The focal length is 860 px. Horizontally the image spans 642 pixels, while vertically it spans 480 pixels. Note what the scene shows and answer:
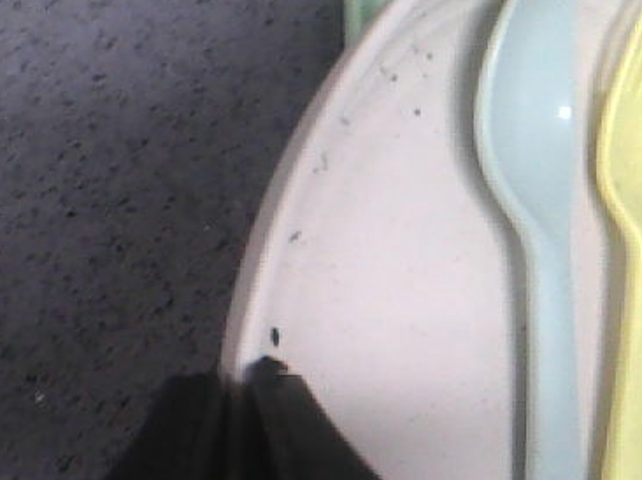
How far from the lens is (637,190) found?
216 millimetres

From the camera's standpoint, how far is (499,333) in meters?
0.191

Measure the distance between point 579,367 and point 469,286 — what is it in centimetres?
4.8

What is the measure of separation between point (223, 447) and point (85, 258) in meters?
0.146

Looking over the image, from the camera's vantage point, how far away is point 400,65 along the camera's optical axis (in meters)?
0.167

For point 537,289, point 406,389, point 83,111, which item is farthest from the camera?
point 83,111

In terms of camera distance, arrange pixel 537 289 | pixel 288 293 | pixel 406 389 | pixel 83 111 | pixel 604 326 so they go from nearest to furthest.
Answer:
1. pixel 288 293
2. pixel 406 389
3. pixel 537 289
4. pixel 604 326
5. pixel 83 111

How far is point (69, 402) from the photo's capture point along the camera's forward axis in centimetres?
23.9

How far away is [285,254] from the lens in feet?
0.475

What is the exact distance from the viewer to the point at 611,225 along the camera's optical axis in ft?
0.714

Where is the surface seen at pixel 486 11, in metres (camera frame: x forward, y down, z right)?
(0.183, -0.047, 0.034)

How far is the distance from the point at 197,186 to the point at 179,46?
0.046 meters

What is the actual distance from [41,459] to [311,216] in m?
0.130

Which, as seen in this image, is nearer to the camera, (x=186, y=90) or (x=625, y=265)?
(x=625, y=265)

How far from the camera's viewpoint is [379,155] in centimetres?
16.4

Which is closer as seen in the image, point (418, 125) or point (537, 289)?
point (418, 125)

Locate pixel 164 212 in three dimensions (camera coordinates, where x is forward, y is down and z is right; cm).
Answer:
(26.2, -0.8, -4.8)

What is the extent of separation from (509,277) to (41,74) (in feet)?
0.489

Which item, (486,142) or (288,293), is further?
(486,142)

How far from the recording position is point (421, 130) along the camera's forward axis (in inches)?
6.81

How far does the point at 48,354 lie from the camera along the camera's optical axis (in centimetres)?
23.9

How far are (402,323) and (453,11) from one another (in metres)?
0.063

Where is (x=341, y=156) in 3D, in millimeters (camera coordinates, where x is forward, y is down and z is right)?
(155, -15, 4)
